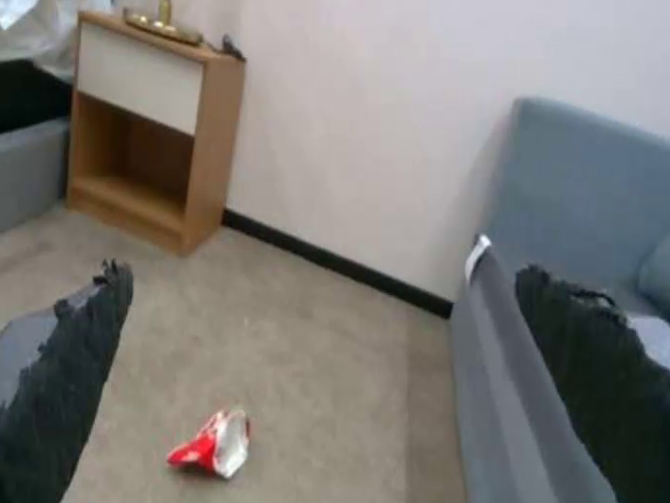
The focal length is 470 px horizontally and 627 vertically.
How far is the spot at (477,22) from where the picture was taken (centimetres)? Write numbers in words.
One hundred forty-four centimetres.
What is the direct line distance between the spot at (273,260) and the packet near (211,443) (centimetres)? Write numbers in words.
Eighty-two centimetres.
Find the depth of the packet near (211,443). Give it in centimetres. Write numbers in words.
Seventy-five centimetres.
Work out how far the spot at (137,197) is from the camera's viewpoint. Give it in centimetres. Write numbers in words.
One hundred forty-two centimetres.
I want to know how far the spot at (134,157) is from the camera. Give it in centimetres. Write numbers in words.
One hundred sixty centimetres.
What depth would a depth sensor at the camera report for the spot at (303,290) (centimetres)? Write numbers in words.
One hundred forty-four centimetres.
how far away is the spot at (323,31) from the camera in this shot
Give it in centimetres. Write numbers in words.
One hundred fifty-one centimetres.
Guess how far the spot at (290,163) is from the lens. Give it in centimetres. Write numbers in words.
One hundred sixty centimetres.
